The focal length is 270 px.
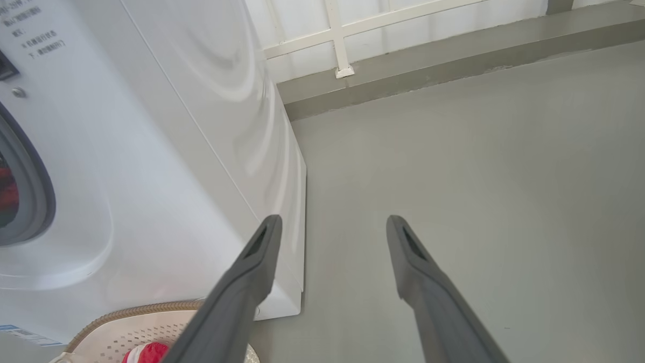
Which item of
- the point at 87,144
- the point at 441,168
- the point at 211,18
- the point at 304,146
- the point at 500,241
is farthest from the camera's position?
the point at 304,146

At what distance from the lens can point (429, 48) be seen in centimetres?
109.0

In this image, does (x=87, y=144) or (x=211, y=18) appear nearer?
(x=87, y=144)

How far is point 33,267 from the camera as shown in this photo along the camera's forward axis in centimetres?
34.5

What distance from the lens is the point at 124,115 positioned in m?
0.20

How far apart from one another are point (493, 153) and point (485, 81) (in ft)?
1.38

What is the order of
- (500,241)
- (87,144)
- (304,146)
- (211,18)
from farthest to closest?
(304,146) → (500,241) → (211,18) → (87,144)

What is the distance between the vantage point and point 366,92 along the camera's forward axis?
100.7 cm

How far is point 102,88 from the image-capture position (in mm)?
187

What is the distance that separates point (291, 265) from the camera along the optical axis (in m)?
0.45

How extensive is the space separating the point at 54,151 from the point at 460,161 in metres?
0.72

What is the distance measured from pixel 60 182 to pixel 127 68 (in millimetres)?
165

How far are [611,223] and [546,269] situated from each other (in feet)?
0.53

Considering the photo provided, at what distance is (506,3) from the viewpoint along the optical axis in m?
1.05

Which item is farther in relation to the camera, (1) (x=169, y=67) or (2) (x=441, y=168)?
(2) (x=441, y=168)

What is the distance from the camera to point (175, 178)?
0.784 ft

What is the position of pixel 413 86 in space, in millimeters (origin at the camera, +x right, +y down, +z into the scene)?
(333, -345, 996)

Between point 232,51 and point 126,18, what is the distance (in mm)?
219

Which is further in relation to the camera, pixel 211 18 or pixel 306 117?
pixel 306 117

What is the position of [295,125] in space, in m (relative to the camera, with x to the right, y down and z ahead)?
(-0.105, -0.213, 1.050)

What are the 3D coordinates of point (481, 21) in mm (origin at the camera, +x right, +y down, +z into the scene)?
(647, -650, 1097)

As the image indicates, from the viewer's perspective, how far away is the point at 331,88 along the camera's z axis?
1021mm

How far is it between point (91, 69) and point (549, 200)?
0.69 m
